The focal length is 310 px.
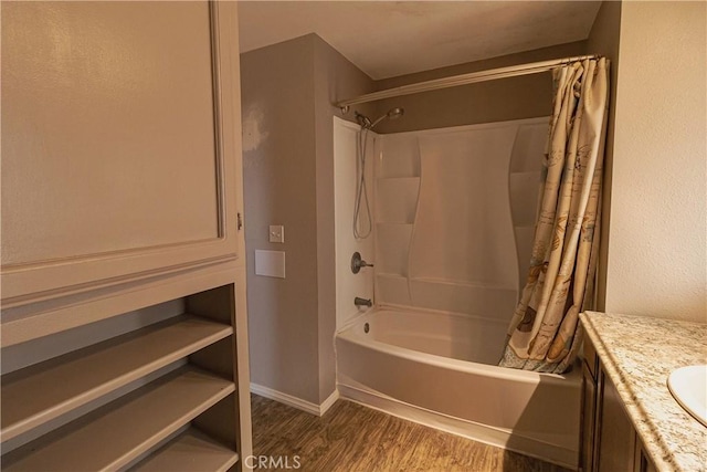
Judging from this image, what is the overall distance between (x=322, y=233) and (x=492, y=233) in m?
1.33

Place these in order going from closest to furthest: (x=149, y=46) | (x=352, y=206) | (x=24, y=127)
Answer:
(x=24, y=127) < (x=149, y=46) < (x=352, y=206)

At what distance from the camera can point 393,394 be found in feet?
6.73

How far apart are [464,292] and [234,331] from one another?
6.53 feet

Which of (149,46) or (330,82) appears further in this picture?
(330,82)

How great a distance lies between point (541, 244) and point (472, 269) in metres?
0.85

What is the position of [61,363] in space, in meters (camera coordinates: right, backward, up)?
(-0.74, -0.80, -0.32)

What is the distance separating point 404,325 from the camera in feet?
9.00

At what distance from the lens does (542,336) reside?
1.69 m

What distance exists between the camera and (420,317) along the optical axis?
2.70 m

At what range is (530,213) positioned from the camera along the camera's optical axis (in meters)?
2.36

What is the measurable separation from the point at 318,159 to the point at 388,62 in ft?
3.41

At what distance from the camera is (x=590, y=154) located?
151 cm

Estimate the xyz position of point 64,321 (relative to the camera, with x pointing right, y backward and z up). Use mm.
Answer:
(-580, -632, -171)

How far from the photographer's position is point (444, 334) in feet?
8.57

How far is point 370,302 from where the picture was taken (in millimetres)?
2641

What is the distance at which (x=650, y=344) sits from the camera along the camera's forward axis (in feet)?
3.64

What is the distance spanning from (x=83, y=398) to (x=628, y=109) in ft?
6.97

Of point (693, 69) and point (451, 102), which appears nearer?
point (693, 69)

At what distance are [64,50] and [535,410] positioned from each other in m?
2.28

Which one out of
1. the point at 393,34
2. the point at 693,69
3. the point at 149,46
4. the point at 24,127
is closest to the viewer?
the point at 24,127

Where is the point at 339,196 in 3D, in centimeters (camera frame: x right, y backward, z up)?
(-10, -230, 29)

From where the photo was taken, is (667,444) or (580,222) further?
(580,222)
